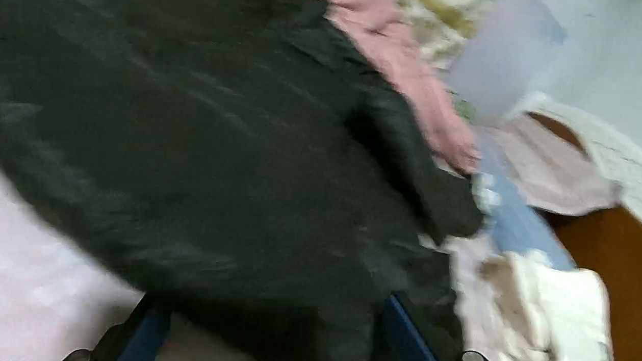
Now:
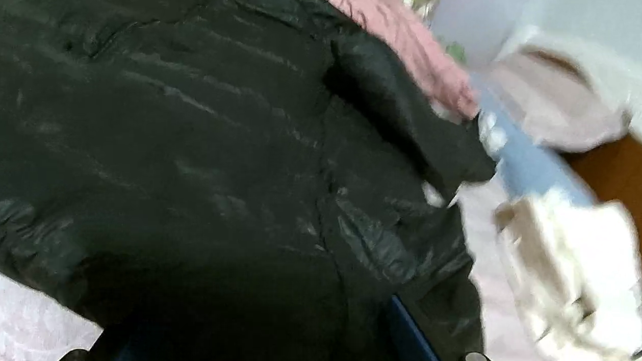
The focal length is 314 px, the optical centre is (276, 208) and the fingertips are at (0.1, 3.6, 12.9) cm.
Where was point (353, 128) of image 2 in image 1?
[370, 173]
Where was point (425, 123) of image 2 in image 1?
[432, 177]
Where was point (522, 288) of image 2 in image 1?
[495, 334]
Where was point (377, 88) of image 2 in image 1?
[395, 142]
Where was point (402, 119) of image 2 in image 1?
[411, 172]
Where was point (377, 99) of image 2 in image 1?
[393, 151]
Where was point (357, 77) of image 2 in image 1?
[380, 129]
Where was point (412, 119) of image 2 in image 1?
[420, 173]
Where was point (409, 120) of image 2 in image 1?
[418, 174]
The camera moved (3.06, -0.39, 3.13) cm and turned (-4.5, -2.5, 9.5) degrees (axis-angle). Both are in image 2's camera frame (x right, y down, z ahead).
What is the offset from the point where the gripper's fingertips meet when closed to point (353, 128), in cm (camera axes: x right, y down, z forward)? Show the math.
Same point in image 1: (370, 173)
Lens distortion: small
Corrected for the turn = (370, 173) rotated by (4.5, 2.5, -9.5) degrees = (377, 130)
Disparity in x = 377 − 353 = 24 px
Pixels from centre = 377 − 276 = 101 px
Depth = (focal length × move right − pixels from centre × move ahead) / disparity = (314 × 3.06 − 101 × 3.13) / 24 = (960.84 − 316.13) / 24 = 644.71 / 24 = 26.9 cm
Right of the camera ≈ 6.9 cm
Down from the camera ≈ -7.2 cm
From the fingertips = (right, down, depth) − fingertips = (6.9, -7.2, 26.9) − (0.1, 3.6, 12.9) = (6.8, -10.8, 14.0) cm
If I closed now, would that point be between the fingertips? no
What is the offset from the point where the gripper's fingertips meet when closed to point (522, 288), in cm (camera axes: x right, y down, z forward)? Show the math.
Same point in image 1: (495, 334)
Lens distortion: too large to triangulate
Depth ≈ 23.2 cm
Right of the camera ≈ 24.5 cm
Down from the camera ≈ 7.9 cm
From the fingertips = (right, down, depth) − fingertips = (24.5, 7.9, 23.2) − (0.1, 3.6, 12.9) = (24.4, 4.3, 10.3) cm
If I closed now, would that point be between the fingertips? no
